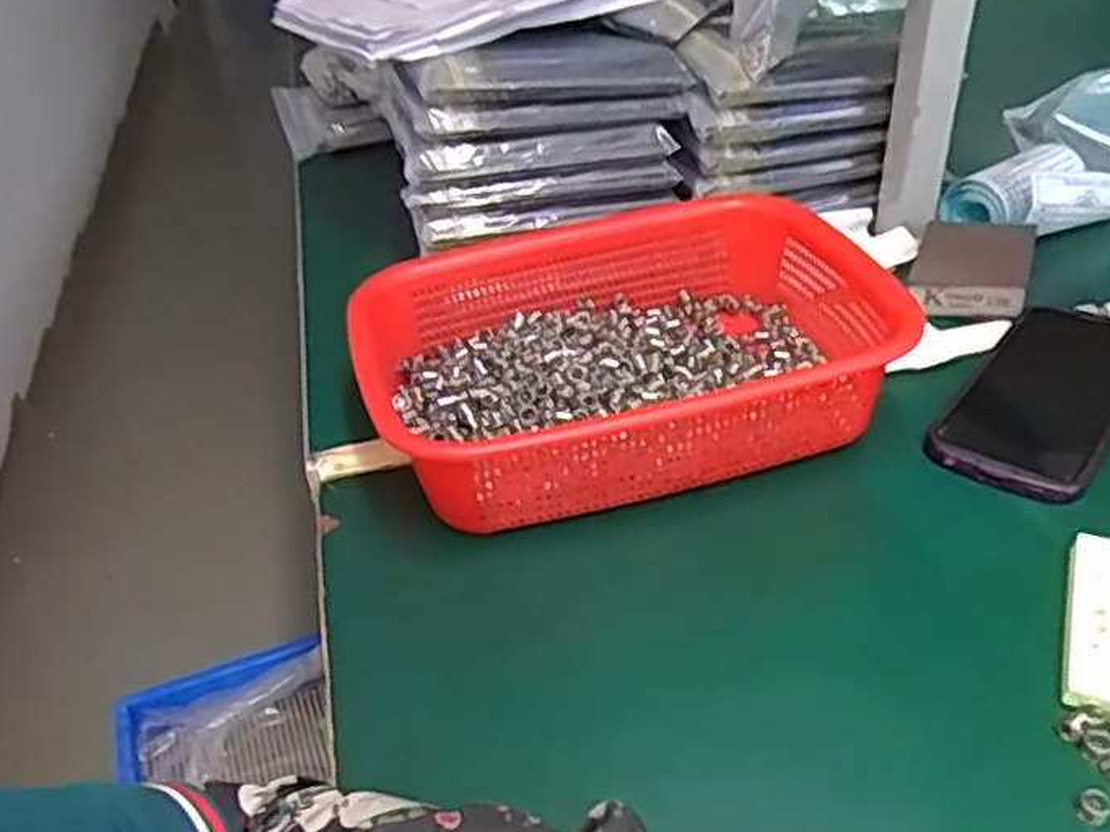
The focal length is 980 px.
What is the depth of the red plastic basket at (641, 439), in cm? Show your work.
Edges: (365, 413), (914, 298)
Real size ~ 32.0 cm
Apparent size = sqrt((914 - 365)**2 + (413 - 298)**2) = 561 px
Depth = focal length * real size / apparent size = 980 * 32.0 / 561 = 55.9 cm
